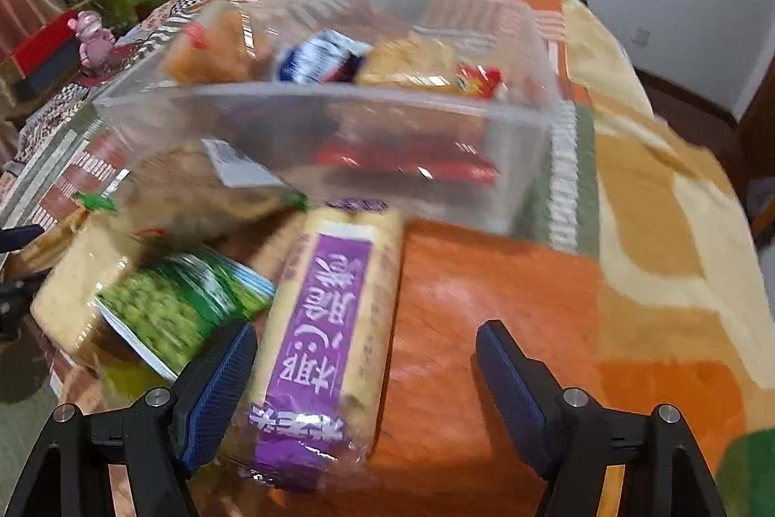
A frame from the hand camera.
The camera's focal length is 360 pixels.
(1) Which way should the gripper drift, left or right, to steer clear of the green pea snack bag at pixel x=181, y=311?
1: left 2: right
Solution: 2
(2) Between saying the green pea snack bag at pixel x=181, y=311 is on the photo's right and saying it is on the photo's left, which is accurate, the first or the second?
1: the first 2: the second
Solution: 2
